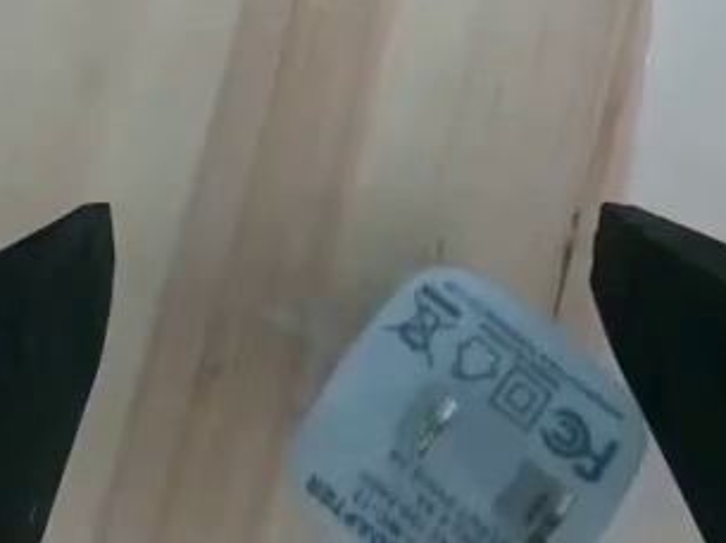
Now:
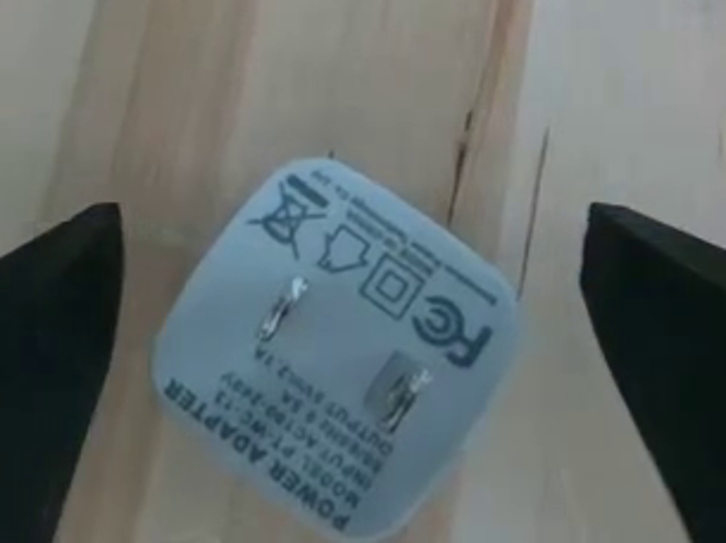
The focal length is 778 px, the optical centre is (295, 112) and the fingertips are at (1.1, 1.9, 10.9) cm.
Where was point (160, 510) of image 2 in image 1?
out of view
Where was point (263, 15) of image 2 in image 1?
[376, 108]
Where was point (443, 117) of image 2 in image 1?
[550, 214]
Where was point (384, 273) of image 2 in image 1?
[513, 384]
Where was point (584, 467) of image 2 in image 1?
out of view
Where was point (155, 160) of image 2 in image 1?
[271, 251]
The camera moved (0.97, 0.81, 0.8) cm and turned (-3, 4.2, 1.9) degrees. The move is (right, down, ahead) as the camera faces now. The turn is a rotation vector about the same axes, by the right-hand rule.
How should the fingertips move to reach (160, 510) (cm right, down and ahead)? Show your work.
Match in image 1: out of view, so can't triangulate
Estimated depth ≈ 11.4 cm
Right of the camera = (x - centre x) · depth / focal length = (160 - 295) · 11.4 / 778 = -2.0 cm
Down from the camera = (y - centre y) · depth / focal length = (510 - 112) · 11.4 / 778 = 5.8 cm
Offset = (right, down, depth) - fingertips = (-2.0, 5.8, 11.4) - (1.1, 1.9, 10.9) = (-3.1, 3.9, 0.5) cm
Is that point where the fingertips would close? no
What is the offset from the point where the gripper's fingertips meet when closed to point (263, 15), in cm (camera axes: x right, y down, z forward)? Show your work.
Match in image 1: (376, 108)
Lens distortion: small
Without the rotation = (376, 108) rotated by (3, -4.2, -1.9) degrees = (318, 66)
Parallax in x = 318 - 263 = 55 px
Pixels from centre = 318 - 295 = 23 px
Depth = (focal length · move right - pixels from centre · move ahead) / parallax = (778 · 0.97 - 23 · 0.8) / 55 = (754.66 - 18.4) / 55 = 736.26 / 55 = 13.4 cm
Right of the camera = (x - centre x) · depth / focal length = (263 - 295) · 13.4 / 778 = -0.6 cm
Down from the camera = (y - centre y) · depth / focal length = (15 - 112) · 13.4 / 778 = -1.7 cm
Offset = (right, down, depth) - fingertips = (-0.6, -1.7, 13.4) - (1.1, 1.9, 10.9) = (-1.7, -3.6, 2.5) cm
Is that point where the fingertips would close? no
